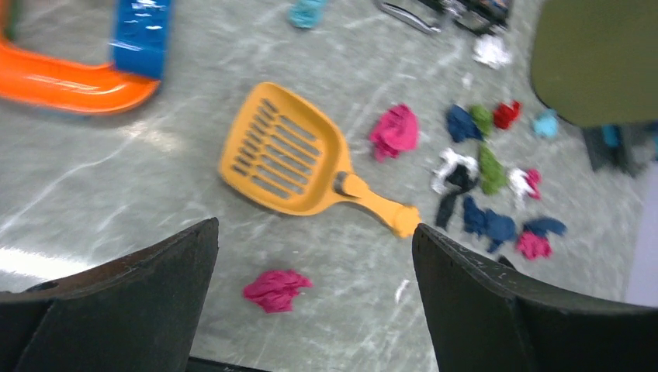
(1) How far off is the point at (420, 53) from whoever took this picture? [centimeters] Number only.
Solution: 42.0
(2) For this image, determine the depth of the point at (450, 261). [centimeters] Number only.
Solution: 10.0
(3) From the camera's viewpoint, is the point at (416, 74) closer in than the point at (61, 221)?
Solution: no
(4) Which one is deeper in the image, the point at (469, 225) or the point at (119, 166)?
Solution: point at (469, 225)
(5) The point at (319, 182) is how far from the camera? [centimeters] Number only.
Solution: 34.2
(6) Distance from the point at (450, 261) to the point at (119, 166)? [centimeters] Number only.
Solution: 26.9
